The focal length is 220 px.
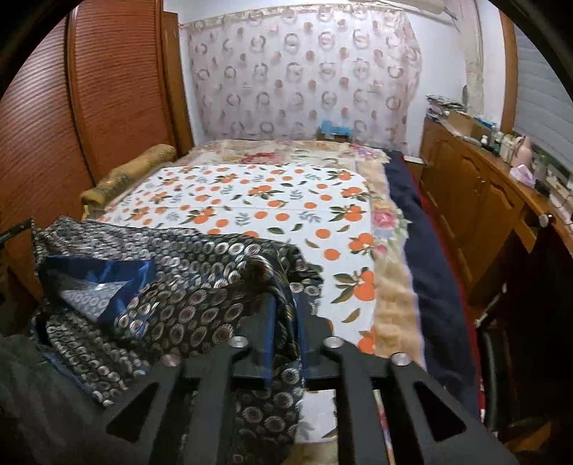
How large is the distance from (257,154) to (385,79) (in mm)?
1428

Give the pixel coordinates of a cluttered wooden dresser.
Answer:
[483, 200]

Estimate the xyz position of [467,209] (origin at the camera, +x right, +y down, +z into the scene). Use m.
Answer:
(1.156, -0.231, 1.057)

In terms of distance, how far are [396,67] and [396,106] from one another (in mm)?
392

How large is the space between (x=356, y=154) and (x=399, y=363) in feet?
4.469

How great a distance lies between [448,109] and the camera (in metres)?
1.208

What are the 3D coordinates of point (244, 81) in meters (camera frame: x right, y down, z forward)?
(-0.376, -1.583, 1.719)

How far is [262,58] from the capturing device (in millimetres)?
1537

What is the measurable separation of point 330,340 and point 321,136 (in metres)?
2.043

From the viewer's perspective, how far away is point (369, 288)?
0.256 m

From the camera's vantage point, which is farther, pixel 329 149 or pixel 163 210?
pixel 329 149

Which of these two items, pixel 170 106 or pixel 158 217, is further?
pixel 170 106

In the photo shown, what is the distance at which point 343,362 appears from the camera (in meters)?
0.067

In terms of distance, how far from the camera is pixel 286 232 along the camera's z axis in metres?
0.339

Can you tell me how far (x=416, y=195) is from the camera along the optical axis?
2.831ft

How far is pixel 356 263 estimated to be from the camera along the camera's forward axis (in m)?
0.288

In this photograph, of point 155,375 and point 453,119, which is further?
point 453,119

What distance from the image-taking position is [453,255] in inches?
48.02
